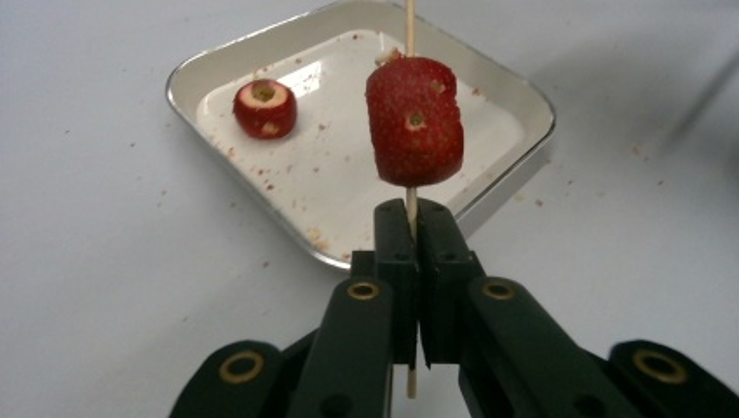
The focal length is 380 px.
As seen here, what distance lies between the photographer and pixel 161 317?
13.3 cm

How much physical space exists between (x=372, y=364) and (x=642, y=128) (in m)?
0.24

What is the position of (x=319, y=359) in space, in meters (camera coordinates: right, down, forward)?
(-0.007, 0.022, 0.053)

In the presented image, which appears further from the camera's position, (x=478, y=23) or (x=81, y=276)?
(x=478, y=23)

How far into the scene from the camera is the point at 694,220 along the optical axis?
181 millimetres

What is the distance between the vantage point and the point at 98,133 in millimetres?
179

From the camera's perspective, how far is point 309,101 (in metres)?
0.20

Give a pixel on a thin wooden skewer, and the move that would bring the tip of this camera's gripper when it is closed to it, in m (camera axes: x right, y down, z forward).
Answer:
[410, 223], offset (-0.001, -0.003, -0.024)

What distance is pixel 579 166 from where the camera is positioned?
0.640 feet

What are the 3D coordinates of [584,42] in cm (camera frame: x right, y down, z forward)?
(15.5, -11.9, 26.8)

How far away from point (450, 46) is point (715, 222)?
0.16 meters

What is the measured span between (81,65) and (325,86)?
5.30 inches

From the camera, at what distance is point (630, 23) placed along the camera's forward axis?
29.1 cm

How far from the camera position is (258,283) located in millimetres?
143

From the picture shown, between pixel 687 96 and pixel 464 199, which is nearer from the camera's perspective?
pixel 464 199

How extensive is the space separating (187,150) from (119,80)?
6.8cm

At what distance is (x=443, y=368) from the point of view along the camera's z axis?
0.412 feet

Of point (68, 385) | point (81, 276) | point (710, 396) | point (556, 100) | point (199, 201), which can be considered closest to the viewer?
point (710, 396)
